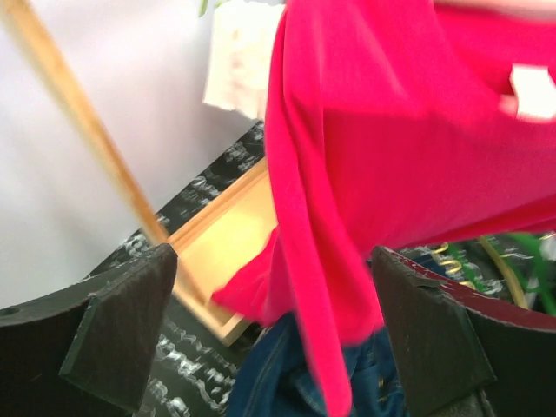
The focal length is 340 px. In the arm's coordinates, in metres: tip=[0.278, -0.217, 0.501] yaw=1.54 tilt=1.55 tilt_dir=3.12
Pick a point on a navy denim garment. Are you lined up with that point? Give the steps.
Navy denim garment: pixel (274, 386)
Spot straight below the gripper: (299, 401)
Gap right in the picture: about -0.026 m
Gap up in the picture: about 0.009 m
Picture right, in the arm's axes = (cos(yaw), sin(yaw)) = (cos(1.54), sin(1.54)) = (0.031, 1.000)
Picture up, in the arm's axes = (-sin(yaw), cos(yaw)) = (-1.000, 0.031)
Move = gap right * picture right + gap up * picture up = -0.026 * (0.031, 1.000) + 0.009 * (-1.000, 0.031) = (-0.010, -0.026) m
Target = tip + move = (0.278, -0.217) + (-0.010, -0.026) = (0.268, -0.243) m
Length of the move = sqrt((-0.010)^2 + (-0.026)^2) = 0.028 m
Lined up (within 0.02 m)? 0.028 >= 0.02, so no
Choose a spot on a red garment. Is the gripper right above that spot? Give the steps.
Red garment: pixel (367, 117)
Spot straight below the gripper: (299, 401)
Gap right in the picture: about 0.051 m
Gap up in the picture: about 0.078 m
Picture right, in the arm's axes = (cos(yaw), sin(yaw)) = (cos(1.54), sin(1.54)) = (0.031, 1.000)
Picture up, in the arm's axes = (-sin(yaw), cos(yaw)) = (-1.000, 0.031)
Move = gap right * picture right + gap up * picture up = 0.051 * (0.031, 1.000) + 0.078 * (-1.000, 0.031) = (-0.076, 0.053) m
Target = tip + move = (0.278, -0.217) + (-0.076, 0.053) = (0.202, -0.164) m
Length of the move = sqrt((-0.076)^2 + 0.053^2) = 0.093 m
Lined up (within 0.02 m)? 0.093 >= 0.02, so no
